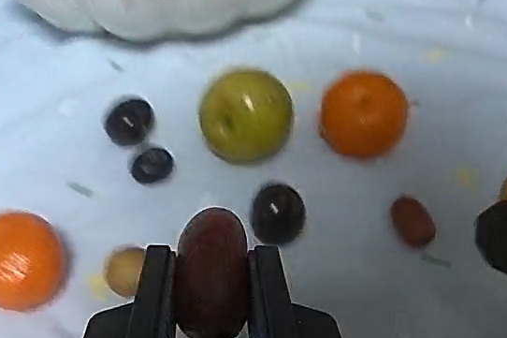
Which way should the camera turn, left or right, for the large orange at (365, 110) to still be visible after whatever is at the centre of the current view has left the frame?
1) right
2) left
1)
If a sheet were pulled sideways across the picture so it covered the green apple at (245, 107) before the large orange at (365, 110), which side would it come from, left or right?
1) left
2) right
1)
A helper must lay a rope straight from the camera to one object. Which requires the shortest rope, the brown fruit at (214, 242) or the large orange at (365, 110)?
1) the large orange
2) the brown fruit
2)
